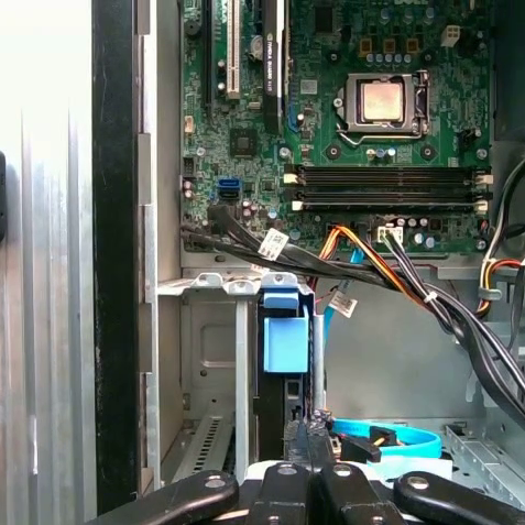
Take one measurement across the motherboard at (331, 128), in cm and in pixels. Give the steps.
Actual size ≈ 24.1 cm
Opposite edges: (184, 128), (489, 128)
Size in pixels = 489 - 184 = 305 px
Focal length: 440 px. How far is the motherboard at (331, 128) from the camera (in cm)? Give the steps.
Depth = focal length · actual size / size in pixels = 440 · 24.1 / 305 = 34.8 cm
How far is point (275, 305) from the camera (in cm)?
20.3
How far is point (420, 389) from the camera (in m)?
0.368
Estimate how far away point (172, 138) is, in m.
0.325
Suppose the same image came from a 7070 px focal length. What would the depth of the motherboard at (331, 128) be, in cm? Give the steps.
Depth = focal length · actual size / size in pixels = 7070 · 24.1 / 305 = 558.6 cm
